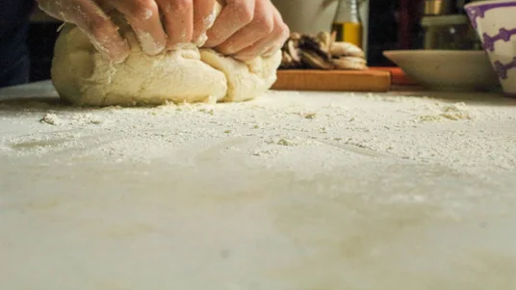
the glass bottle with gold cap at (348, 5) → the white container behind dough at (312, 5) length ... 0.081 m
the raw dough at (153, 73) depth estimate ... 0.943 m
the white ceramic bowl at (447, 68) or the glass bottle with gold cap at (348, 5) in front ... the white ceramic bowl
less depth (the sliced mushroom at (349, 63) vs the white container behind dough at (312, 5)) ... the sliced mushroom
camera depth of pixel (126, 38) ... 0.915 m
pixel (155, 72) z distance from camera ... 0.943 m
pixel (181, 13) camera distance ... 0.886 m
